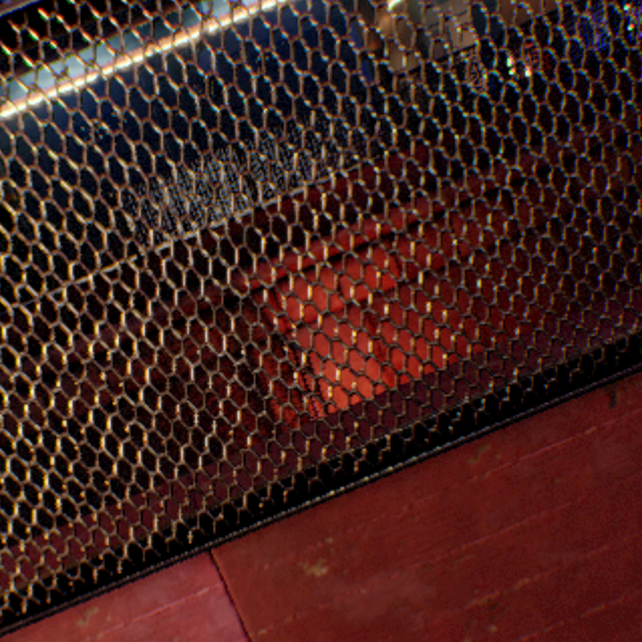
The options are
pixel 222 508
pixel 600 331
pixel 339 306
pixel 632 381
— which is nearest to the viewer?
pixel 222 508

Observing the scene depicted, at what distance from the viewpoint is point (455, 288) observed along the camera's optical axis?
1524 millimetres

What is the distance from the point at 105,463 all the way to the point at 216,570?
11.3m

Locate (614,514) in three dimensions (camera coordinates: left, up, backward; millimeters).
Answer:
(-817, -569, -1974)

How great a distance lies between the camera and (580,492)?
193cm

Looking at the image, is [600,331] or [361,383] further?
[361,383]

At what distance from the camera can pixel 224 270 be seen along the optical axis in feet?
40.3

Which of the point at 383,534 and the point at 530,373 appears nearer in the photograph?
the point at 530,373

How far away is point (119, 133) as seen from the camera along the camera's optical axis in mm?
1268

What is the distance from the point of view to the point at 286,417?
12903 mm

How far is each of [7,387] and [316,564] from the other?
1096 centimetres

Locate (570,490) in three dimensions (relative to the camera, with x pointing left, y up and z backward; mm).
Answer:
(-678, -489, -1920)

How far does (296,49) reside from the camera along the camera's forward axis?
4478 cm

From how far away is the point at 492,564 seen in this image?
1.89 meters

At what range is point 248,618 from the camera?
1.71 metres

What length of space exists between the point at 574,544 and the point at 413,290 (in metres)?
0.99

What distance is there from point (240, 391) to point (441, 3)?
41.9m

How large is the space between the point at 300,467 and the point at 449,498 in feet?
1.76

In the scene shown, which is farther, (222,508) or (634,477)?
(634,477)

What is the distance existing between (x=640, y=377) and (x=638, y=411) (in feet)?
0.32

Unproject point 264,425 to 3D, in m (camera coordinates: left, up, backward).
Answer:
(1.19, -2.16, -12.80)

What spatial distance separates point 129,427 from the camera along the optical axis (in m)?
1.36

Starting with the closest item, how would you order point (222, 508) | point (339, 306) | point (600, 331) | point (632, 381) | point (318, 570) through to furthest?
point (222, 508) → point (318, 570) → point (632, 381) → point (600, 331) → point (339, 306)
